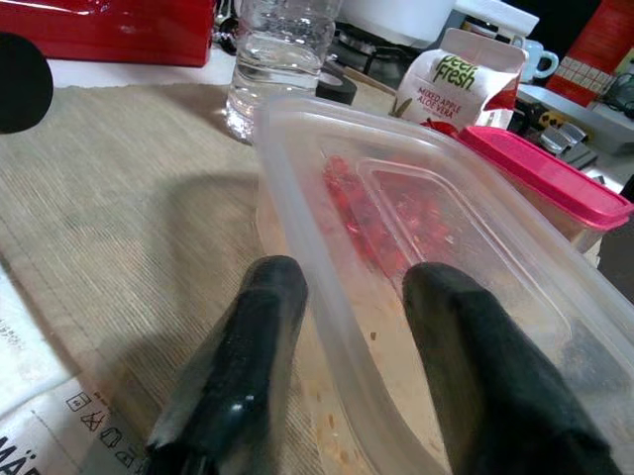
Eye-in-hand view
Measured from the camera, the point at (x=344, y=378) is 9.4 centimeters away.
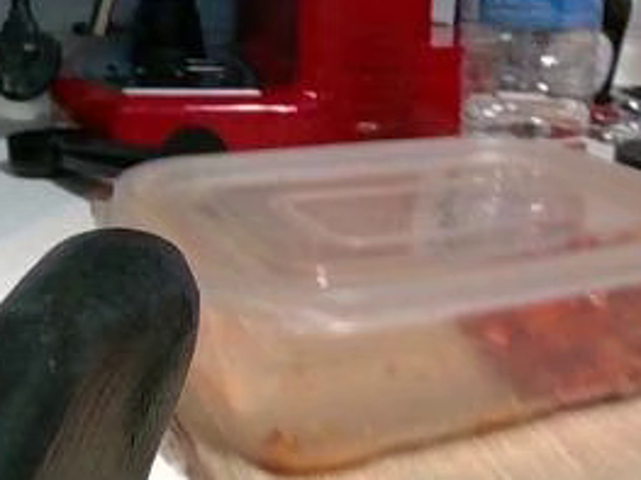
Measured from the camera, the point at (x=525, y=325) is 27.2 centimeters away.
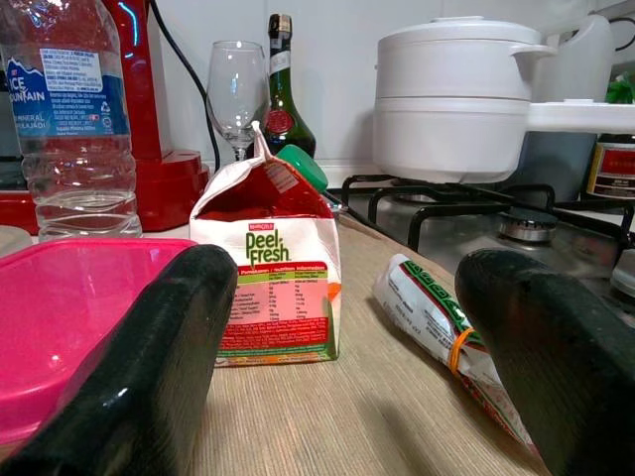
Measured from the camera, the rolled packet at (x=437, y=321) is 18.0 centimeters away.
